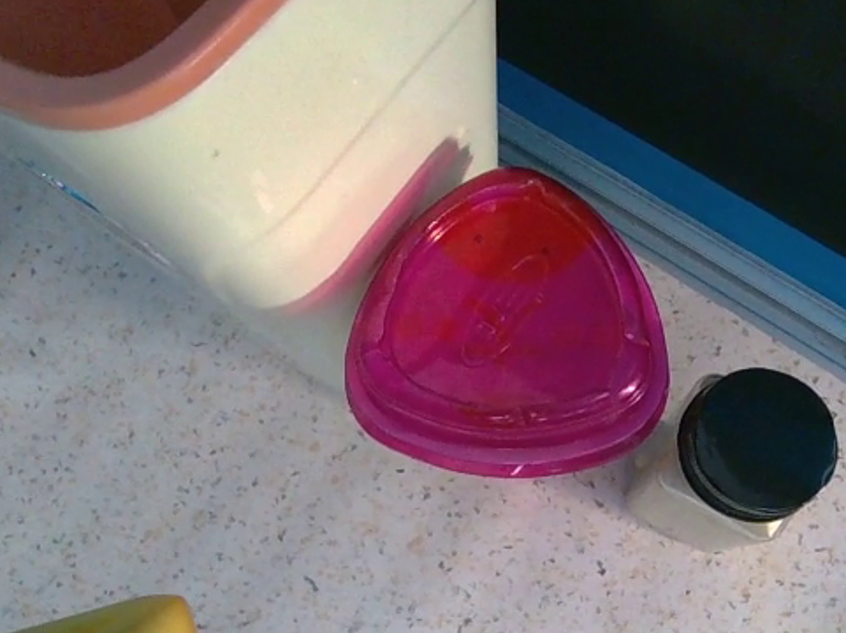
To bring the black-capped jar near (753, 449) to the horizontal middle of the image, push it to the left.
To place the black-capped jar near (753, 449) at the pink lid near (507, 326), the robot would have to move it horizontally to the left in the image.
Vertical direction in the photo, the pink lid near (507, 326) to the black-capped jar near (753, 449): down.
